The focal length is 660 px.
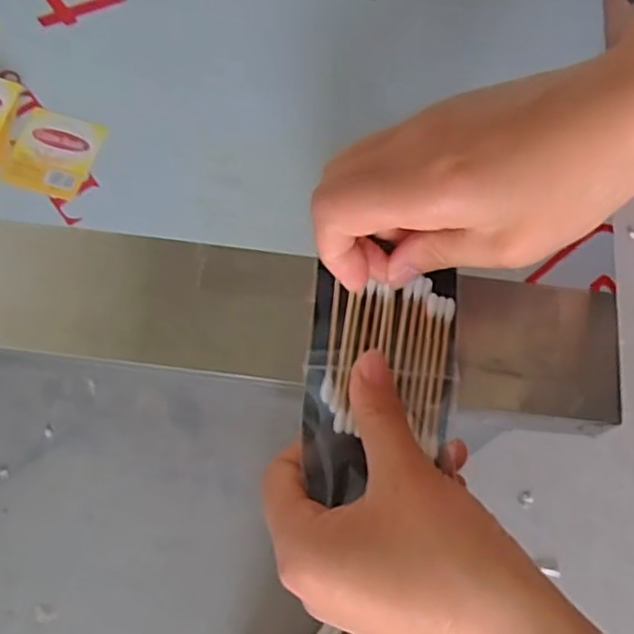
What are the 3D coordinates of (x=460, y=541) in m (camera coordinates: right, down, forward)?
(0.046, 0.072, 0.211)

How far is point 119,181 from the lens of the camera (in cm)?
31.0

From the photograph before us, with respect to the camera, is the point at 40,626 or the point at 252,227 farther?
the point at 40,626

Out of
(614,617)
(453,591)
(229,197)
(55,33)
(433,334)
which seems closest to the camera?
(453,591)

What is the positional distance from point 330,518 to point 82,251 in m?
0.164

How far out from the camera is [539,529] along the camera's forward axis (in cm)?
69.9

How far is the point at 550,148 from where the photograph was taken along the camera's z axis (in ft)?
0.718

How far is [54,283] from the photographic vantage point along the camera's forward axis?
0.292 m

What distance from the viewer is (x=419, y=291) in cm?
28.6

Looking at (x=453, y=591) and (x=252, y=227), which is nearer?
(x=453, y=591)

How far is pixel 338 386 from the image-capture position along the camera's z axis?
274 millimetres

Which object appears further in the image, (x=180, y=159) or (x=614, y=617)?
(x=614, y=617)

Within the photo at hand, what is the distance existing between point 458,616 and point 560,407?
0.359 feet

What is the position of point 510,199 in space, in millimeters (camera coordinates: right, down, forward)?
(65, -40, 222)

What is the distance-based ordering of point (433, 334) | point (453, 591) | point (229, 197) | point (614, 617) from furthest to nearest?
point (614, 617) → point (229, 197) → point (433, 334) → point (453, 591)

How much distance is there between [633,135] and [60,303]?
0.236 metres

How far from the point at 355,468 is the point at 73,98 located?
22.7 cm

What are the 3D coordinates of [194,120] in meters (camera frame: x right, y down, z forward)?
(-0.062, -0.098, 0.330)

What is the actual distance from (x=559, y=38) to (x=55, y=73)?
0.276 metres

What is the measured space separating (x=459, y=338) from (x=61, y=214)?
0.189 m

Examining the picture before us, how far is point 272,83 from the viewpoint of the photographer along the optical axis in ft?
1.112

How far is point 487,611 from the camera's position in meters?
0.198

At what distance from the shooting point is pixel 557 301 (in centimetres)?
29.4
